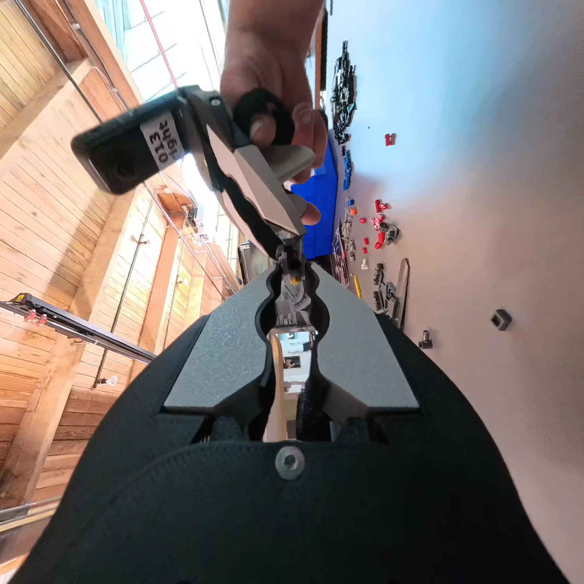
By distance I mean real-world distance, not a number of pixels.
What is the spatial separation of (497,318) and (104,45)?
4.811m

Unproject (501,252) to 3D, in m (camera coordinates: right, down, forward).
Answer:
(0.103, -0.019, 0.121)

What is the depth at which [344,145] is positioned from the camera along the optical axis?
17.25 inches

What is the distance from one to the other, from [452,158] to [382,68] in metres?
0.164

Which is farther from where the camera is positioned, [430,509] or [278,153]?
[278,153]

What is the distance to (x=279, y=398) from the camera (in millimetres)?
405

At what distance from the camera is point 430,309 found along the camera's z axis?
0.195 m

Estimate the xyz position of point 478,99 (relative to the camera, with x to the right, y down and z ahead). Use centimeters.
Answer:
(9.7, -9.9, 12.7)

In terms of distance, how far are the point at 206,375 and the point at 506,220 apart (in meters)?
0.146

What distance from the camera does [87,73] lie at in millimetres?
3112

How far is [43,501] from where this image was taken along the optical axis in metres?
2.051

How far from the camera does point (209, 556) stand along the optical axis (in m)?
0.038

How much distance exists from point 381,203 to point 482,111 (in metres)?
0.144

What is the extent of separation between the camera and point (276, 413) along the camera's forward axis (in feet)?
1.294

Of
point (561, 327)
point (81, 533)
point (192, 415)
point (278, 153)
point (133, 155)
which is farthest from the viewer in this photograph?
point (133, 155)

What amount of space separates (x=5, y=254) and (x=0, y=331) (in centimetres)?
68.2

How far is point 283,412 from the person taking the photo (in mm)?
403

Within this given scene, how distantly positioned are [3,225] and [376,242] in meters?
3.309

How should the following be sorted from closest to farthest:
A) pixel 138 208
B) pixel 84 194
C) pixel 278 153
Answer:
pixel 278 153 < pixel 84 194 < pixel 138 208

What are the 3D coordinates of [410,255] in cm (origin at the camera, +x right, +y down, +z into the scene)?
(10.7, -3.2, 22.1)

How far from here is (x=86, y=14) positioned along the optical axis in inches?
109.32

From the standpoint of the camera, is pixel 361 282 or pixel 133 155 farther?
pixel 361 282

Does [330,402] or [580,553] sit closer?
[330,402]
